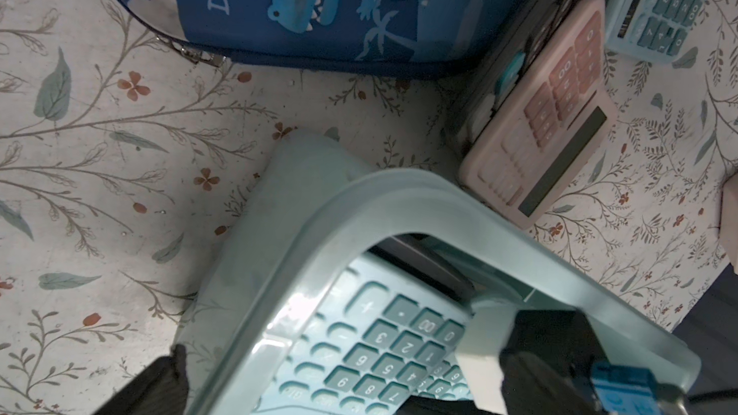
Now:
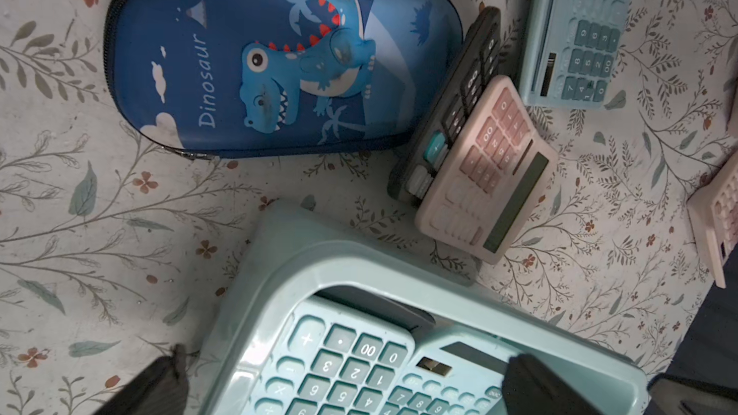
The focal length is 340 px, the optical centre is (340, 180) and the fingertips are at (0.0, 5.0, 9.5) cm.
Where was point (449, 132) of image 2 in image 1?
[527, 58]
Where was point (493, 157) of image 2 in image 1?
[558, 102]
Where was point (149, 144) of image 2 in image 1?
[140, 34]
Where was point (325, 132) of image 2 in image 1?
[368, 43]
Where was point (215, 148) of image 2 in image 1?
[228, 45]
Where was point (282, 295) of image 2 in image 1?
[336, 241]
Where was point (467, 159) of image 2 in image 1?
[535, 99]
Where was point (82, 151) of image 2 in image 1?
[51, 33]
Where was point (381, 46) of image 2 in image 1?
out of view
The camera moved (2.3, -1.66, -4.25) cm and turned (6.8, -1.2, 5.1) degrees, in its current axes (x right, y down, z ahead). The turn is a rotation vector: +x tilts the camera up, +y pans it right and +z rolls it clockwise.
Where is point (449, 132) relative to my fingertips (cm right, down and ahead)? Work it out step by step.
Match in image 1: (527, 58)
Lens distortion: small
Corrected for the turn = (527, 58) rotated by (-6.8, 1.2, -5.1) degrees = (520, 85)
Parallax in x = 520 - 449 = 71 px
Pixels from centre = 520 - 340 = 180 px
Depth = (focal length · move right - pixels from centre · move ahead) / parallax = (340 · 2.3 - 180 · (-4.25)) / 71 = (782 - (-765)) / 71 = 1547 / 71 = 21.8 cm
Right of the camera ≈ 7.0 cm
Down from the camera ≈ -2.9 cm
Offset = (right, down, depth) - fingertips = (7.0, -2.9, 21.8) - (0.0, 5.0, 9.5) = (7.0, -7.9, 12.3) cm
Between the fingers? no
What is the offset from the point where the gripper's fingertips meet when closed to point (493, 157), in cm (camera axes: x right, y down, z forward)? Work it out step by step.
Match in image 1: (558, 102)
Lens distortion: small
Corrected for the turn = (558, 102) rotated by (-6.8, 1.2, -5.1) degrees = (557, 124)
Parallax in x = 557 - 493 = 64 px
Pixels from centre = 557 - 340 = 217 px
Depth = (focal length · move right - pixels from centre · move ahead) / parallax = (340 · 2.3 - 217 · (-4.25)) / 64 = (782 - (-922.25)) / 64 = 1704.25 / 64 = 26.6 cm
Right of the camera = (x - centre x) · depth / focal length = (493 - 340) · 26.6 / 340 = 12.0 cm
Down from the camera = (y - centre y) · depth / focal length = (157 - 180) · 26.6 / 340 = -1.8 cm
Offset = (right, down, depth) - fingertips = (12.0, -1.8, 26.6) - (0.0, 5.0, 9.5) = (12.0, -6.8, 17.1) cm
Between the fingers? no
